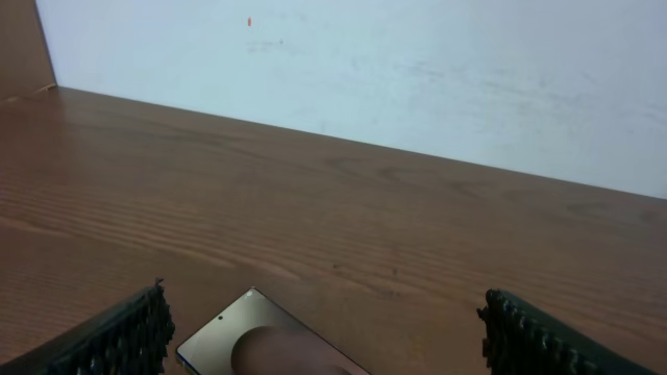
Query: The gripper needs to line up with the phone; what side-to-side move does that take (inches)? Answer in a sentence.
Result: To be in line with the phone, the fingertips should slide 2.4 inches left.
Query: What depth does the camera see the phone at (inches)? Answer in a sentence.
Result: The camera is separated from the phone by 9.8 inches.
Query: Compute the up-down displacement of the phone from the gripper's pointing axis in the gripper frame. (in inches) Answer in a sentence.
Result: In the end effector frame, the vertical misalignment between the approach axis and the phone is 5.5 inches down.
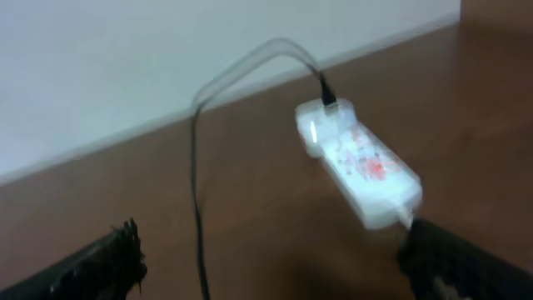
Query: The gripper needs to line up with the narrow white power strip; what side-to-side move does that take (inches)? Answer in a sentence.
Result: To be in line with the narrow white power strip, the fingertips should slide 4.4 inches right.
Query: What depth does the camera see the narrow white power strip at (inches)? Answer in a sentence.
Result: The camera is separated from the narrow white power strip by 10.7 inches.
